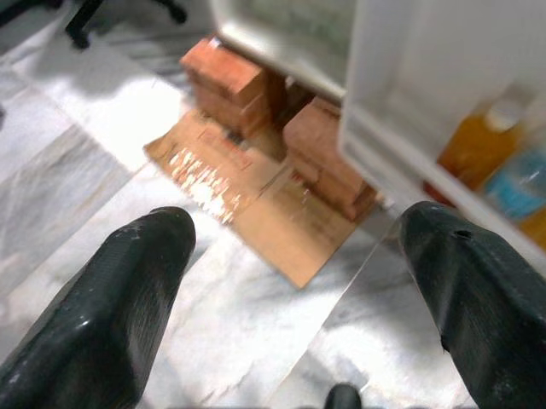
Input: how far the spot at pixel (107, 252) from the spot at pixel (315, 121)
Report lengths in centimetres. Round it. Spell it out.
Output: Sixty-eight centimetres
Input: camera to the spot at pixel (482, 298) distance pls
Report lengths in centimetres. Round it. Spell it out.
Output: Six centimetres
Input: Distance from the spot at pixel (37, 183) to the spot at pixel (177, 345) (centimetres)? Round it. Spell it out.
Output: Sixty-two centimetres
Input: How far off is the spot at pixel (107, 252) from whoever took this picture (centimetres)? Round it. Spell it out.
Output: Seven centimetres
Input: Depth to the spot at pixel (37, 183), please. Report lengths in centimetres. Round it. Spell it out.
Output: Ninety-six centimetres
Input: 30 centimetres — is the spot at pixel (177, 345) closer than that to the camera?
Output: No
